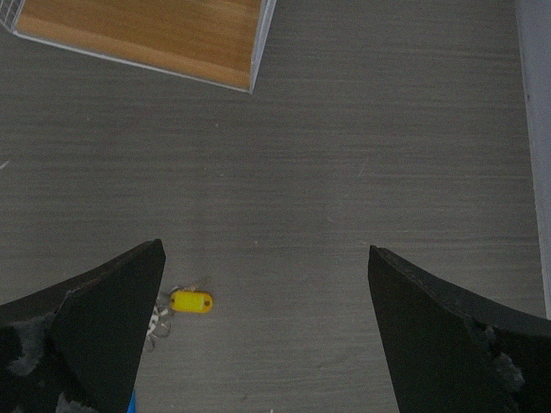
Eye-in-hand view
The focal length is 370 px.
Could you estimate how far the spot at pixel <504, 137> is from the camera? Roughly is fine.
20 inches
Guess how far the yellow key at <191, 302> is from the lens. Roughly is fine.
16 inches
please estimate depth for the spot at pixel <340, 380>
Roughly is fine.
17 inches
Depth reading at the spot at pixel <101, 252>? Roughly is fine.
16 inches
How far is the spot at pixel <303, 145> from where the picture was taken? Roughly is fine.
18 inches
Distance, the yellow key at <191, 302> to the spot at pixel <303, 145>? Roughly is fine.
9 inches
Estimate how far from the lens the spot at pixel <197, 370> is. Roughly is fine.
16 inches
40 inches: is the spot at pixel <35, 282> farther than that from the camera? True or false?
false
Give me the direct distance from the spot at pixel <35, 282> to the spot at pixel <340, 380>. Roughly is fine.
14 inches
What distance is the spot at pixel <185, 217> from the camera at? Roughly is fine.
17 inches
